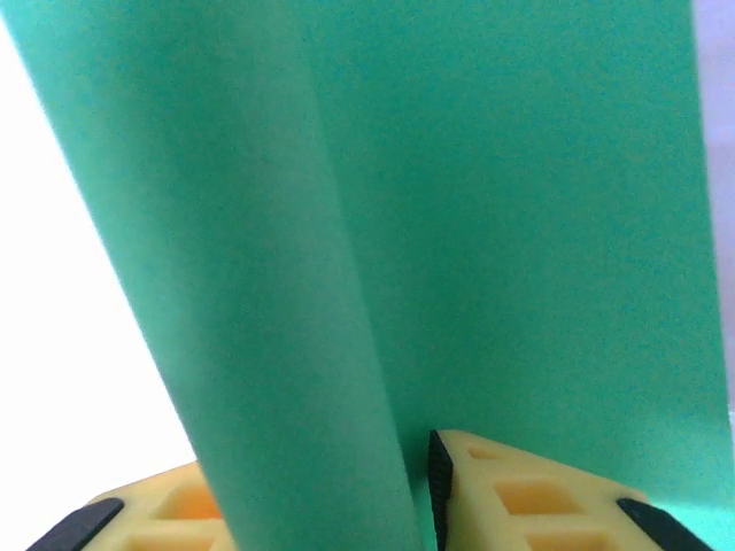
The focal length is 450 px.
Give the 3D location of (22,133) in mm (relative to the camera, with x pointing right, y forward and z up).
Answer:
(-80, 104, 34)

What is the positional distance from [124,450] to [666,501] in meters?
0.148

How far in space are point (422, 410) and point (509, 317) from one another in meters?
0.027

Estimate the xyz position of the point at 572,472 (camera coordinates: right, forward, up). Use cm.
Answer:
(3.2, 7.1, -3.0)

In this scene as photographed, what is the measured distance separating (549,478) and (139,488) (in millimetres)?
63

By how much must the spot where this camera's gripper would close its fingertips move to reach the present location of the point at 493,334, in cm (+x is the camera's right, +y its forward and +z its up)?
(2.6, 0.1, 2.4)

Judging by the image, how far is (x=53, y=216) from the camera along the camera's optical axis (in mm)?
111

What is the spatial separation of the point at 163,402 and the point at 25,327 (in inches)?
1.93

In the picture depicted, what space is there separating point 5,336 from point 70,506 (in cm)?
6.8

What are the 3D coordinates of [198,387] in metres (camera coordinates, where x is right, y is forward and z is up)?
(-0.018, 0.048, -0.011)

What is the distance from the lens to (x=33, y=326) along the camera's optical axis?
12.9 centimetres

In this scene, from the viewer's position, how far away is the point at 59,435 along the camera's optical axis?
145 mm

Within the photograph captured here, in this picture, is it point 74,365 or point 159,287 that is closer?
point 159,287

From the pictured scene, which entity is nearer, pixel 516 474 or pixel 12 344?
pixel 516 474

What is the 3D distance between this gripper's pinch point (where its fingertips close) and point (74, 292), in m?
0.088

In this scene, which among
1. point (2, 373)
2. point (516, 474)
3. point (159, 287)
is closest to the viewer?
point (159, 287)

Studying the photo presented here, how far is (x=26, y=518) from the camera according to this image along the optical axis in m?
0.173

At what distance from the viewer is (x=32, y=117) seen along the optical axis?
0.333 feet

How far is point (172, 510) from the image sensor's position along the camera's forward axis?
6.6cm

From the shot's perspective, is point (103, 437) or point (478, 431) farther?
point (103, 437)

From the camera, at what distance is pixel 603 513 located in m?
0.061

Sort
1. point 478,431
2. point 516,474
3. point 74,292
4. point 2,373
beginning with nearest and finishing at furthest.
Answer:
point 516,474, point 478,431, point 74,292, point 2,373

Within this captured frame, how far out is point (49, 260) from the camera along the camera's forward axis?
117 mm

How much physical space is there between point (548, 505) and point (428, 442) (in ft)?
0.088

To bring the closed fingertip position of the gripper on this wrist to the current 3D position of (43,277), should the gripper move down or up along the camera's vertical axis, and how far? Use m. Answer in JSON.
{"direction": "up", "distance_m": 0.036}

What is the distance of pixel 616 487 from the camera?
0.067 metres

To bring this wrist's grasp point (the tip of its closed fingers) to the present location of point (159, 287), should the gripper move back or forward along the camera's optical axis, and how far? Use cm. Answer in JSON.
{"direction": "back", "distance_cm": 4.8}
